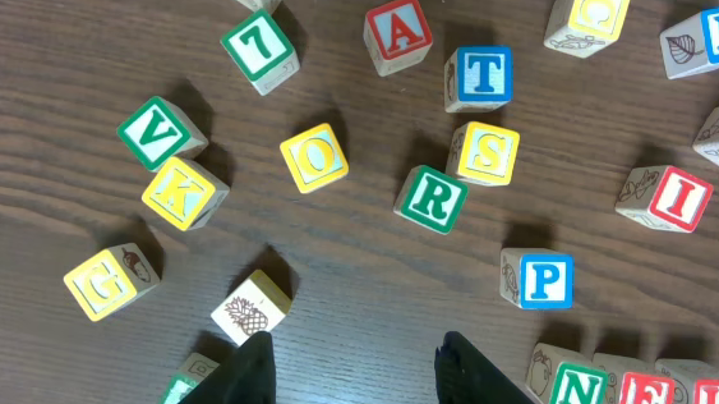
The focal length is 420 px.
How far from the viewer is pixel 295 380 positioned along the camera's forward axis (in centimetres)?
25.5

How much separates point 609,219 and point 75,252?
0.332 metres

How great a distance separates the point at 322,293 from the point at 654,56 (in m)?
0.255

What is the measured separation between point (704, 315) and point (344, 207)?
0.241 meters

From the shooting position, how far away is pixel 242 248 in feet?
0.828

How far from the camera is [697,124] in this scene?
26.4cm

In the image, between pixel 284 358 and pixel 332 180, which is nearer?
pixel 332 180

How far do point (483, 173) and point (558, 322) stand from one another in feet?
0.374

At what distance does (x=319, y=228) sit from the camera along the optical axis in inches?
10.01

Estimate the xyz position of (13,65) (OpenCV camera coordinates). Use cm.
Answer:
(-20.8, -8.2, 24.5)

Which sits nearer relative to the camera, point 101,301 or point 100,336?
point 101,301

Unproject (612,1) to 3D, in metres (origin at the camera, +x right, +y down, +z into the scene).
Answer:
(0.139, -0.110, 0.230)

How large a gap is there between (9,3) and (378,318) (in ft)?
0.961

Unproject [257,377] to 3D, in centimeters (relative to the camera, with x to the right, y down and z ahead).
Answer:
(-2.0, 3.4, 7.8)

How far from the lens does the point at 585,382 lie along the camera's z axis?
23.2 cm

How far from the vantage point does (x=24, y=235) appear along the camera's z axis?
24.6cm

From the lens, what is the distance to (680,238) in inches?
10.43

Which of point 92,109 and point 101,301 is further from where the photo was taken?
point 92,109

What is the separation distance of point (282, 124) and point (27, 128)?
0.506 ft

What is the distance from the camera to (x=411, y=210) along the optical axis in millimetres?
227

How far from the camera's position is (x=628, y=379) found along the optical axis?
233mm
